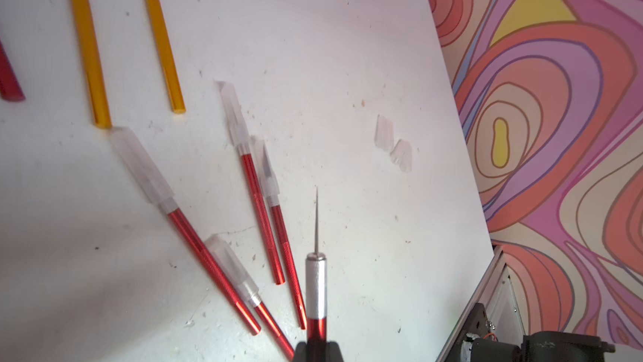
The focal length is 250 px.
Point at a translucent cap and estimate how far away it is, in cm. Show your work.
Pixel: (239, 278)
Edges: (211, 236), (258, 305)
Apparent size = sqrt((258 - 211)^2 + (305 - 236)^2) = 83 px
True size ≈ 5.4 cm
Depth = focal length * true size / apparent size = 250 * 5.4 / 83 = 16.3 cm
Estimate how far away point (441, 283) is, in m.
0.360
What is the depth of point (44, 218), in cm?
11.7
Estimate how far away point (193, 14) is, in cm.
17.7
